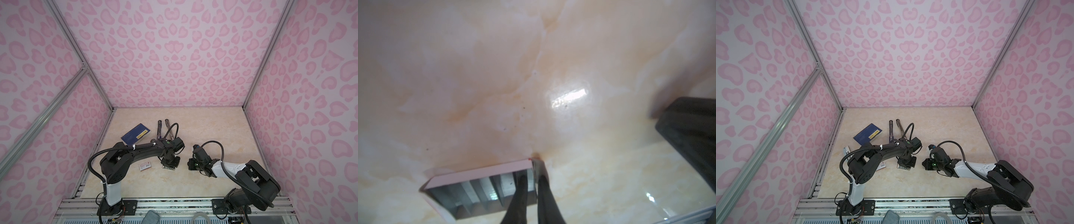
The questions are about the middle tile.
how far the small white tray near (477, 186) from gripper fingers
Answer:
From the end effector fingertips to the small white tray near (477, 186) it is 3.8cm.
